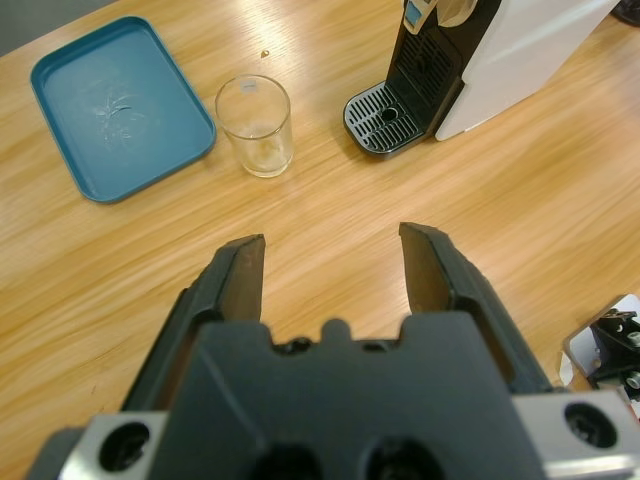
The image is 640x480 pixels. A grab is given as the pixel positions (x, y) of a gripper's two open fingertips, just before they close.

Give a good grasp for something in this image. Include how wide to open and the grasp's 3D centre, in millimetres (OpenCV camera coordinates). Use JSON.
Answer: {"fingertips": [[213, 131], [298, 110]], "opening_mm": 90, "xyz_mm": [-72, -143, 306]}

